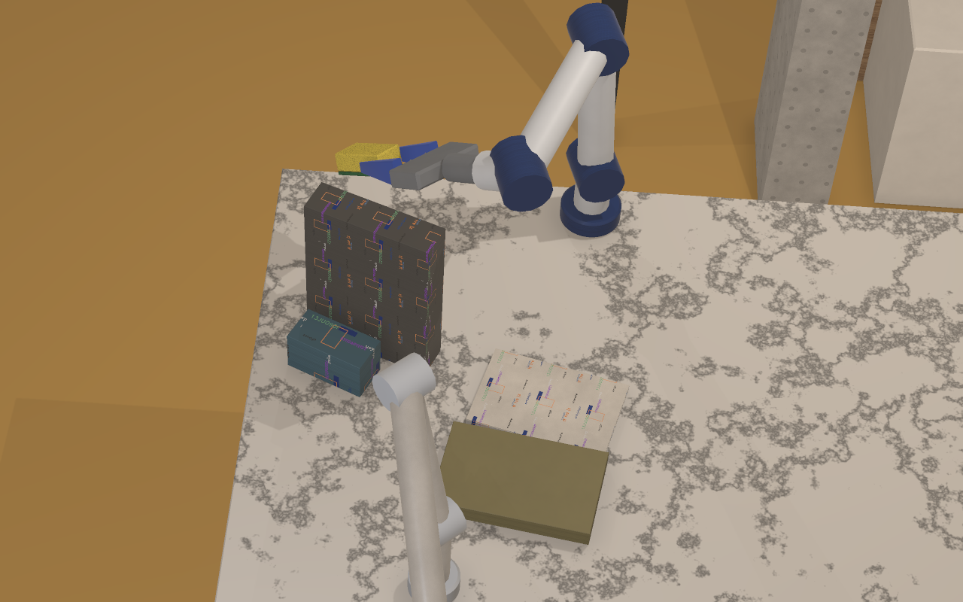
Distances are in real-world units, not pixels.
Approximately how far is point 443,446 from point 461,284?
1.066ft

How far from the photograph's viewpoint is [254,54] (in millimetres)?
4767

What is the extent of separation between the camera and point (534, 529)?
124.17 inches

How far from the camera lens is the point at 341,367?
328.2cm

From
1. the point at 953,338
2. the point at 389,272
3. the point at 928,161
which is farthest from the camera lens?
the point at 928,161

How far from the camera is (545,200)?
3.161 metres

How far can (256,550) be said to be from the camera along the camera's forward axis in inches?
123.01

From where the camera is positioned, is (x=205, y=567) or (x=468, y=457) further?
(x=205, y=567)

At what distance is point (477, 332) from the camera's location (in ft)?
11.185

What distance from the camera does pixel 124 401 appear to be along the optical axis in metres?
4.125

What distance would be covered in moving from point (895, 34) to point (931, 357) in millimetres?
1199

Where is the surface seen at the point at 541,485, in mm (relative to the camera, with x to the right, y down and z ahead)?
(88, 271, 3185)

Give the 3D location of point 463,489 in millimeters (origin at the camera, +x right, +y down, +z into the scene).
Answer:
(-26, 276, 3175)

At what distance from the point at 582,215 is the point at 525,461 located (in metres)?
0.506

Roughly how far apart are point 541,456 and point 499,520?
126 millimetres

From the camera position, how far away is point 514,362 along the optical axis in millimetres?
3359

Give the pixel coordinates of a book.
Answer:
(547,402)

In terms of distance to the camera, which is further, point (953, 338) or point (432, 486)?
point (953, 338)
